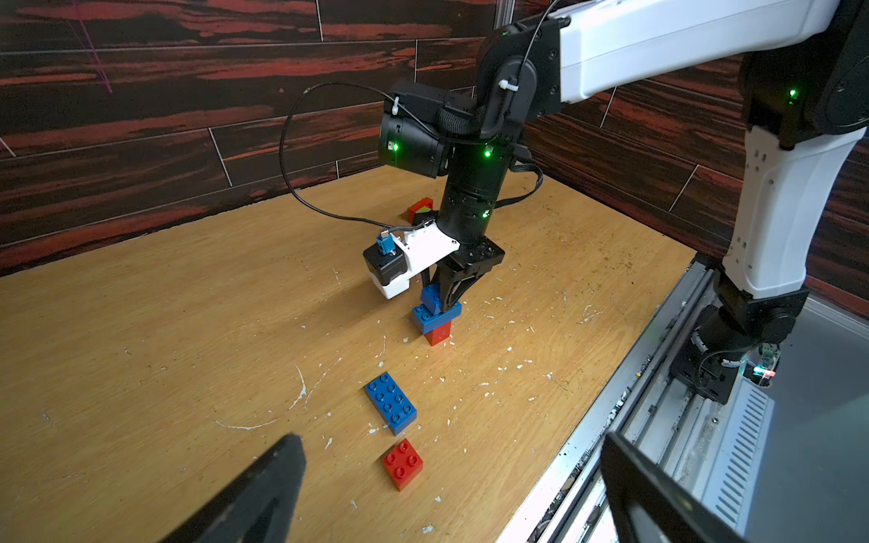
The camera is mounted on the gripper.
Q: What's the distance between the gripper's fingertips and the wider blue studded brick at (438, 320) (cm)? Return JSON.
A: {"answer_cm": 31.2}
